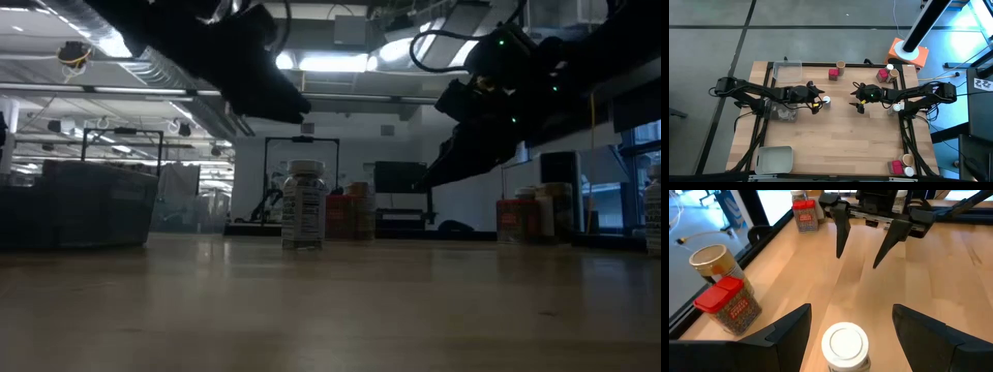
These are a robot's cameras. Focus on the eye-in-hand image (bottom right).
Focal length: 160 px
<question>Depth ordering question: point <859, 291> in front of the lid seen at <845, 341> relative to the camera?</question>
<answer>No.</answer>
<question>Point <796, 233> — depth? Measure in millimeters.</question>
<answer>513 millimeters.</answer>
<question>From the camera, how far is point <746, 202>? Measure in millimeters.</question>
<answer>Roughly 1137 millimeters.</answer>
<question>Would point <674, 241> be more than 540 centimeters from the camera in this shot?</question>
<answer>No.</answer>
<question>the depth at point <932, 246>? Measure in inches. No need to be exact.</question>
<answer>The depth is 16 inches.</answer>
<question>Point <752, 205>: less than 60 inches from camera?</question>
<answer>Yes.</answer>
